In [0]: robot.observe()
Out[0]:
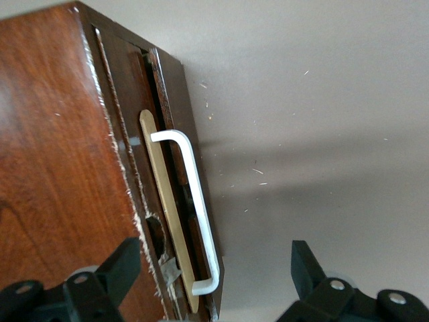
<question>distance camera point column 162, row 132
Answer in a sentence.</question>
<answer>The z-distance from the camera to point column 162, row 132 is 220 millimeters.</answer>
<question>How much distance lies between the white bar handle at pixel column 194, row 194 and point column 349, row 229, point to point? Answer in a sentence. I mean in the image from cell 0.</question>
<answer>A string stretched from the white bar handle at pixel column 194, row 194 to point column 349, row 229 would measure 284 millimeters.</answer>
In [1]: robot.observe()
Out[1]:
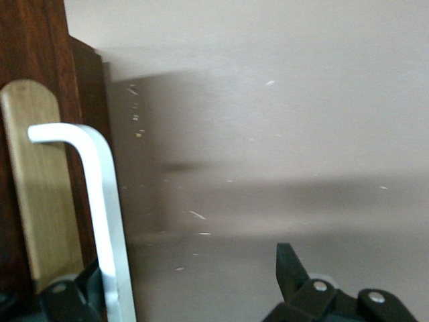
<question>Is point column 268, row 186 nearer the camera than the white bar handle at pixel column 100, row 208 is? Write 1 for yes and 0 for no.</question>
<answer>0</answer>
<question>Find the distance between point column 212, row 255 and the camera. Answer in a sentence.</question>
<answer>The picture puts point column 212, row 255 at a depth of 276 millimeters.</answer>
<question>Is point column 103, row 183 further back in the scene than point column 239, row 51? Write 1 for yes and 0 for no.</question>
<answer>0</answer>
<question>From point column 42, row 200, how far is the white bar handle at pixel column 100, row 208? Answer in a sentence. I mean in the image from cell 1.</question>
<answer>The white bar handle at pixel column 100, row 208 lies at a distance from point column 42, row 200 of about 37 millimeters.</answer>
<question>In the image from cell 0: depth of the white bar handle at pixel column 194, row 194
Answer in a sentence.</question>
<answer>The white bar handle at pixel column 194, row 194 lies at roughly 232 millimeters from the camera.</answer>
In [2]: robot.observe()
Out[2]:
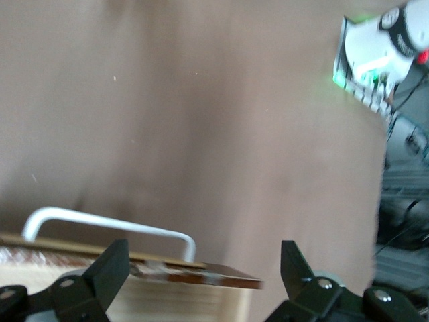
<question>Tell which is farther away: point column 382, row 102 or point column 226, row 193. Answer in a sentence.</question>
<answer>Out of point column 382, row 102 and point column 226, row 193, the one further from the camera is point column 382, row 102.</answer>
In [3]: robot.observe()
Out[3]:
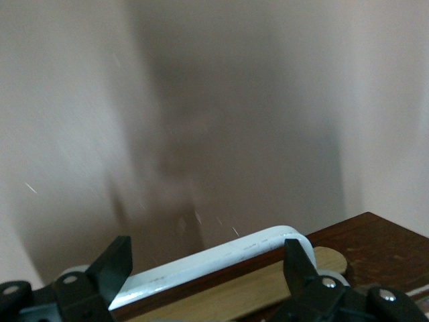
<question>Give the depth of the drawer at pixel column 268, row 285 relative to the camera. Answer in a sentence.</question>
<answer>The estimated depth of the drawer at pixel column 268, row 285 from the camera is 155 millimeters.</answer>
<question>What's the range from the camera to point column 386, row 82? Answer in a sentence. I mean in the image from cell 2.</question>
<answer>Point column 386, row 82 is at a depth of 738 millimeters.</answer>
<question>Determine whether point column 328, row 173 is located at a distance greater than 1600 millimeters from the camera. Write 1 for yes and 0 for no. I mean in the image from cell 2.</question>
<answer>0</answer>
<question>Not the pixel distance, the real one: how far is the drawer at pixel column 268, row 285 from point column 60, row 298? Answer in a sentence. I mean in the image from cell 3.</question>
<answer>The actual distance between the drawer at pixel column 268, row 285 and point column 60, row 298 is close to 109 millimeters.</answer>
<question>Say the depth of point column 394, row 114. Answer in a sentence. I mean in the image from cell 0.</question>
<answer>In camera coordinates, point column 394, row 114 has a depth of 346 millimeters.</answer>
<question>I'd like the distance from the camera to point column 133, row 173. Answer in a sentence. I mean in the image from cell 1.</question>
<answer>As far as I can tell, point column 133, row 173 is 279 millimeters from the camera.</answer>
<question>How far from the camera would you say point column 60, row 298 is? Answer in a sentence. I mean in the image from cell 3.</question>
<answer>Point column 60, row 298 lies at roughly 96 millimeters from the camera.</answer>
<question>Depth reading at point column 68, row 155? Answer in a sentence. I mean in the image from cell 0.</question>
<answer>Point column 68, row 155 sits 178 millimeters from the camera.</answer>
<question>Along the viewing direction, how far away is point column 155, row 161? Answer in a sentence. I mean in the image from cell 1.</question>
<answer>The camera depth at point column 155, row 161 is 273 millimeters.</answer>
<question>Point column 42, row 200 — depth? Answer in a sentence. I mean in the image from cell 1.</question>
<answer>From the lens, point column 42, row 200 is about 129 millimeters away.</answer>
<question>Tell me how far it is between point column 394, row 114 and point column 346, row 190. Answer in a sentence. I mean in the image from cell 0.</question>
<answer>The estimated distance from point column 346, row 190 to point column 394, row 114 is 120 millimeters.</answer>
